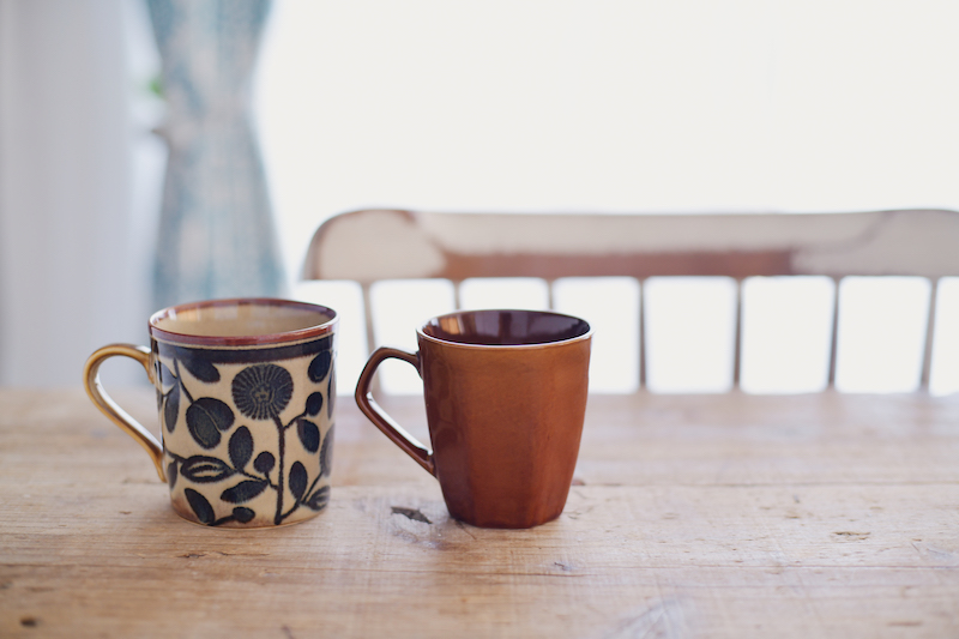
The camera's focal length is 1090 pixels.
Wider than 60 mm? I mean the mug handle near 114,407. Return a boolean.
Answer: False
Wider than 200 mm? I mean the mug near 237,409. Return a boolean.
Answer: False
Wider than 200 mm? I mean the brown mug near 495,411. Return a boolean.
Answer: False
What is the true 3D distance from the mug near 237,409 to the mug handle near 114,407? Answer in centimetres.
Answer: 7.6 cm.
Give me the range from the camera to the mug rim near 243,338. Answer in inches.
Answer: 18.5 in.
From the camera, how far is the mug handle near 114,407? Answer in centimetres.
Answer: 51.5 cm.
